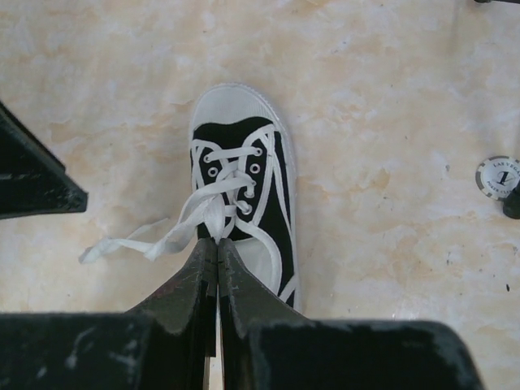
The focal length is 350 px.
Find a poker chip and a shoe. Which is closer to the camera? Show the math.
Poker chip: at (500, 170), depth: about 30.0 cm
Shoe: at (239, 207), depth: about 27.2 cm
Comparison: 27.2 < 30.0
Closer: shoe
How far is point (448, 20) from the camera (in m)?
0.34
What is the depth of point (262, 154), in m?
0.30
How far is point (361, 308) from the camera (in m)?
0.30
